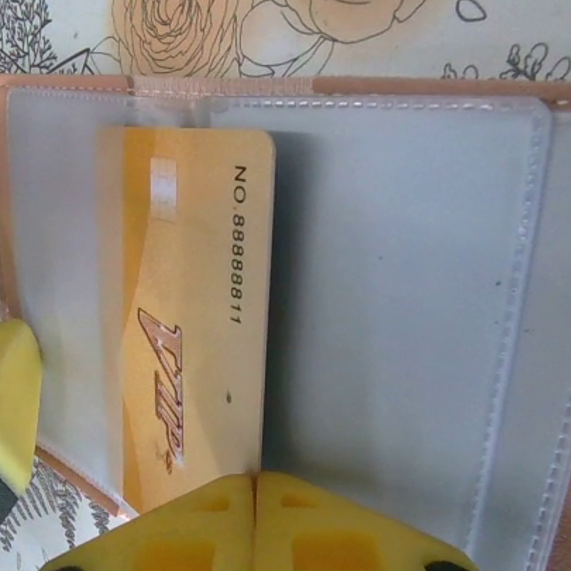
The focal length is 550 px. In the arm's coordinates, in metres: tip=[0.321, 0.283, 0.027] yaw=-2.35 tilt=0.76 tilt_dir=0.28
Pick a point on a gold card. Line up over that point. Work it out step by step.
Gold card: at (196, 183)
Going straight down, the gripper lands at: (293, 479)
Gap right in the picture ≈ -0.010 m
Gap up in the picture ≈ 0.054 m
Picture right, in the arm's axes = (cos(yaw), sin(yaw)) = (cos(-2.35), sin(-2.35)) = (-0.703, -0.711)
Picture up, in the arm's axes = (-sin(yaw), cos(yaw)) = (0.711, -0.703)
Move = gap right · picture right + gap up · picture up = -0.010 · (-0.703, -0.711) + 0.054 · (0.711, -0.703) = (0.045, -0.031) m
Target = tip + move = (0.321, 0.283) + (0.045, -0.031) = (0.366, 0.252) m
Distance to move = √(0.045² + (-0.031)²) = 0.055 m
Lined up before the move (within 0.02 m)? 0.055 ≥ 0.02, so no
